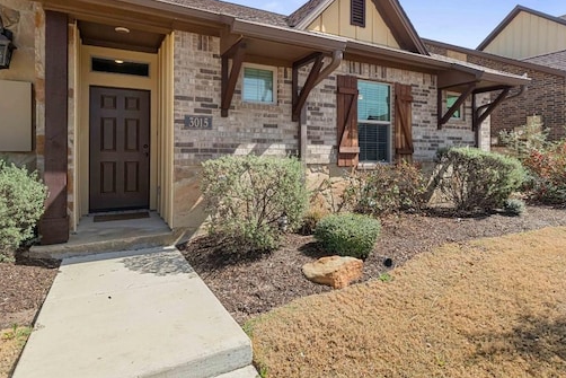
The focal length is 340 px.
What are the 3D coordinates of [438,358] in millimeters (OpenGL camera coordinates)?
(1155, -1252, -2635)

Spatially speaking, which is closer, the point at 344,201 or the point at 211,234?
the point at 211,234

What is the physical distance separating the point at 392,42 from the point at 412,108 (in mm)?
1746

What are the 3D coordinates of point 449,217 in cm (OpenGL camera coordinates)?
(321, -53, -666)

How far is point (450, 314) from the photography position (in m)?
3.21

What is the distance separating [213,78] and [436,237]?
4.27 metres

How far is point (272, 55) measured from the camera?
574 cm

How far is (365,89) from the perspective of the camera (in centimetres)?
712

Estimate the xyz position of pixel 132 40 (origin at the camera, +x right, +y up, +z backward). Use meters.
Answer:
(-2.53, 2.51, -5.69)

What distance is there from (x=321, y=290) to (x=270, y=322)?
0.82m

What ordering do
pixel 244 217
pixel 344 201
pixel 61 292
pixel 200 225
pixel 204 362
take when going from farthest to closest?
1. pixel 344 201
2. pixel 200 225
3. pixel 244 217
4. pixel 61 292
5. pixel 204 362

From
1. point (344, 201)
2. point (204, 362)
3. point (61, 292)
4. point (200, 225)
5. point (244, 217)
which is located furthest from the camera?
point (344, 201)

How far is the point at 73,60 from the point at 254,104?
2671mm

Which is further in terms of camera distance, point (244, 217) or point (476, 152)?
point (476, 152)

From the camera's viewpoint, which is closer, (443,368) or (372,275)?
(443,368)

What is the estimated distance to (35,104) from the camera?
4.71 metres

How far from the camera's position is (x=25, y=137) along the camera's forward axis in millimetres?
4673

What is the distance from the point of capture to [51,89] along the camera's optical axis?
4434mm

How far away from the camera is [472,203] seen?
6.95 meters

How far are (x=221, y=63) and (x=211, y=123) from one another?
99 cm

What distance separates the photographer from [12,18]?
4.61 m

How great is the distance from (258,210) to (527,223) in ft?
16.6

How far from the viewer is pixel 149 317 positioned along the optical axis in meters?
3.08
